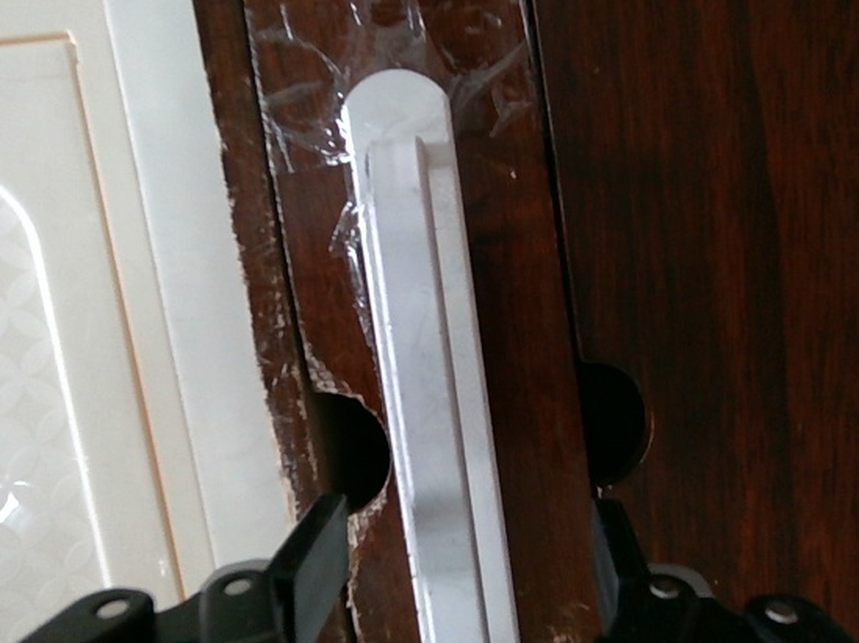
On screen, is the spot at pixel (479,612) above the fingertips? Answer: no
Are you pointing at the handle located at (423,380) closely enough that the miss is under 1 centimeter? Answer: no
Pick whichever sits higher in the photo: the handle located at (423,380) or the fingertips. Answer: the handle located at (423,380)
